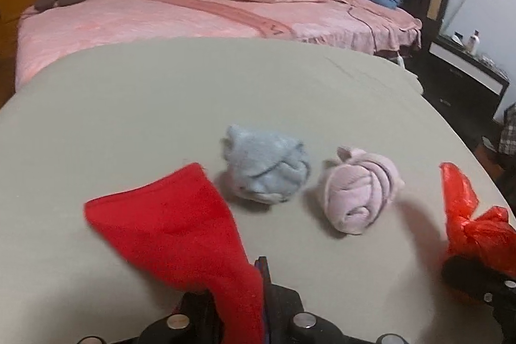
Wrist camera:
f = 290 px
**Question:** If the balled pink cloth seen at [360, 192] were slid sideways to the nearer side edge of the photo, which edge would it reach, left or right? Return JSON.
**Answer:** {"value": "right"}

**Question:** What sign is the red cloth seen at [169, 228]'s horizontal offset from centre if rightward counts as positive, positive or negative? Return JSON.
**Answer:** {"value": "negative"}

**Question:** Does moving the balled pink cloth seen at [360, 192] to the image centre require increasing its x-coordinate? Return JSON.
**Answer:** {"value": "no"}

